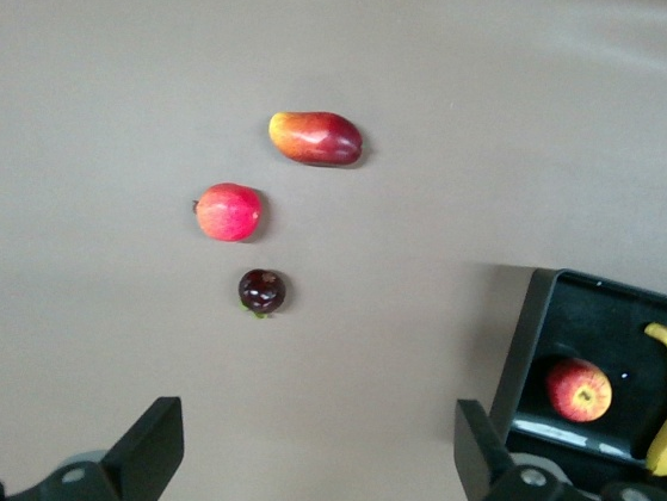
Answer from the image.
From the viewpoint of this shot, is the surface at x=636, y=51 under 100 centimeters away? yep
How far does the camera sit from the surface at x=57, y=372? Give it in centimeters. ~69.9 centimeters
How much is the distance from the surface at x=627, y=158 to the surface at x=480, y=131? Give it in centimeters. ~18.6 centimeters
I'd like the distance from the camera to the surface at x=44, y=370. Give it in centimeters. ~70.1 centimeters
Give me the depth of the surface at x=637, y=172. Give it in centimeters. ~56.8 centimeters
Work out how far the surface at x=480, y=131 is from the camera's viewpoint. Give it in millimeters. ~589 millimeters
